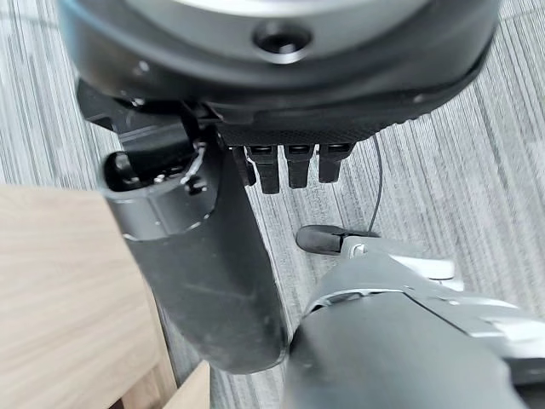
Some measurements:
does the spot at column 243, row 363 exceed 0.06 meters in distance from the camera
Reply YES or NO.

YES

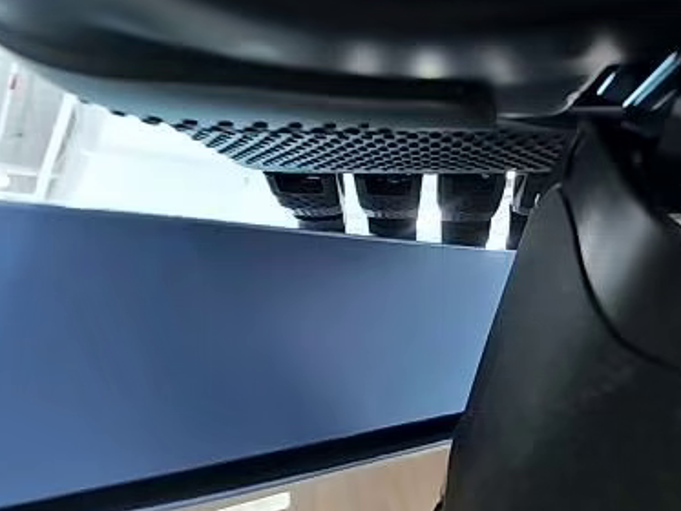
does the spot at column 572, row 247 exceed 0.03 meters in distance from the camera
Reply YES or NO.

YES

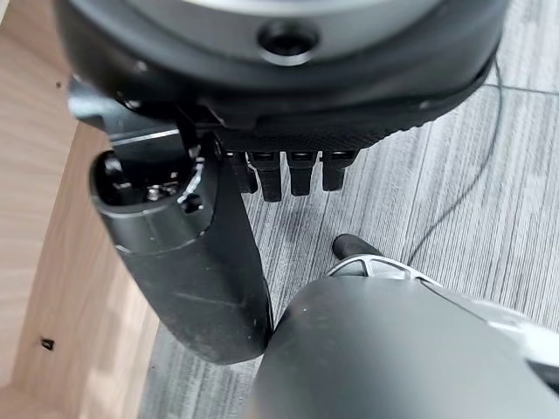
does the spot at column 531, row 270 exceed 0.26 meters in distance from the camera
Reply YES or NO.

YES

